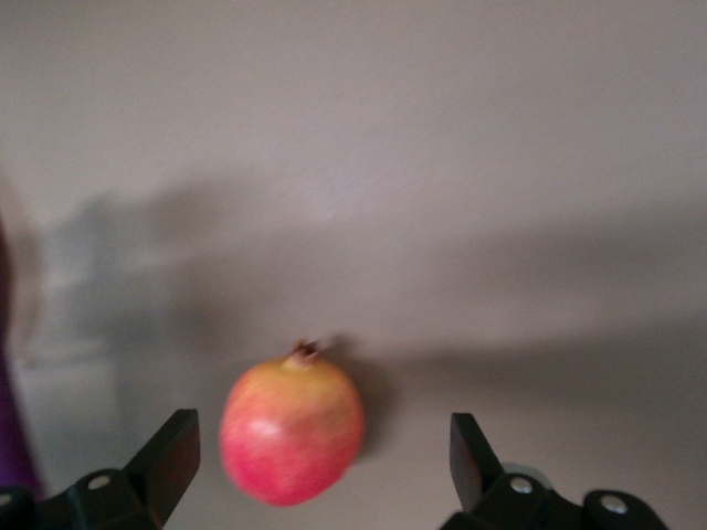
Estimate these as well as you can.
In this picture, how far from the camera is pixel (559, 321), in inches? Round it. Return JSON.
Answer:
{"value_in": 9}
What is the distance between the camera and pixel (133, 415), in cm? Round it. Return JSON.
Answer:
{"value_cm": 32}
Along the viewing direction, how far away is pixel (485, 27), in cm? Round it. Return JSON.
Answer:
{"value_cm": 22}
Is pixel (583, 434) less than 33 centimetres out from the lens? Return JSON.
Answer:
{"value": true}
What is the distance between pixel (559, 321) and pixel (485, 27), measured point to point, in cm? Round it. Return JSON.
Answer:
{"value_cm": 16}
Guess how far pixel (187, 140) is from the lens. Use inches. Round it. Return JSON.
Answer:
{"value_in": 11}
